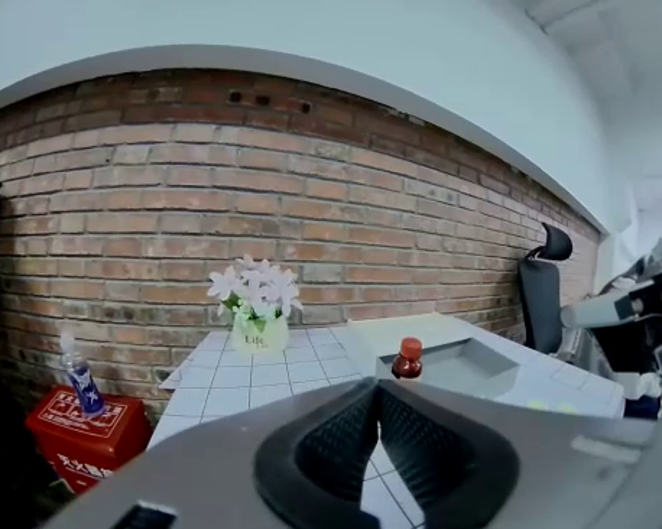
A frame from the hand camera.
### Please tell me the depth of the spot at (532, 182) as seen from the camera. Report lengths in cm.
approx. 83.9 centimeters

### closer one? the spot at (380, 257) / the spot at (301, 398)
the spot at (301, 398)

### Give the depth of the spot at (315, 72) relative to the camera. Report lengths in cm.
approx. 46.4 centimeters

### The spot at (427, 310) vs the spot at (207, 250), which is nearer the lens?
the spot at (207, 250)

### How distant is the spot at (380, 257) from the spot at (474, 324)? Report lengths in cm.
approx. 56.8 centimeters

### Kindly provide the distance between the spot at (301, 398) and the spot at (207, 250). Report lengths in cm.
approx. 54.3 centimeters

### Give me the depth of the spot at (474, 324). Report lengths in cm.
approx. 79.9 centimeters

